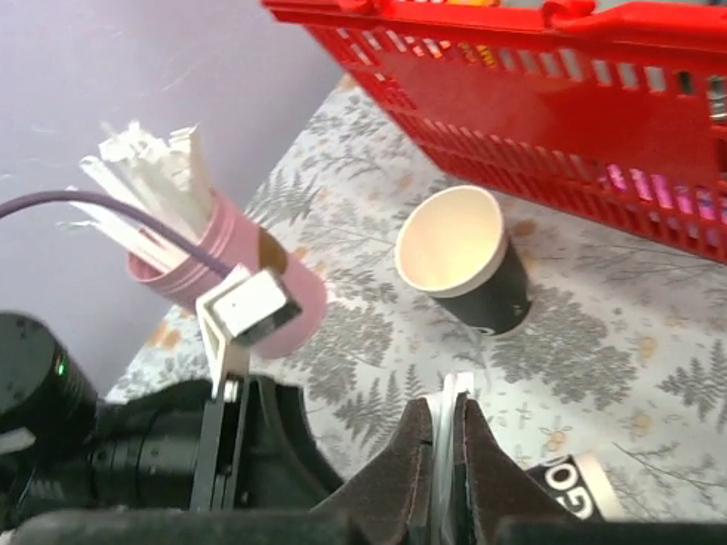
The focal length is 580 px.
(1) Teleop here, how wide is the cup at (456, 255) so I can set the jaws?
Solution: 0.079 meters
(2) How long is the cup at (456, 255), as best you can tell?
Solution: 0.116 meters
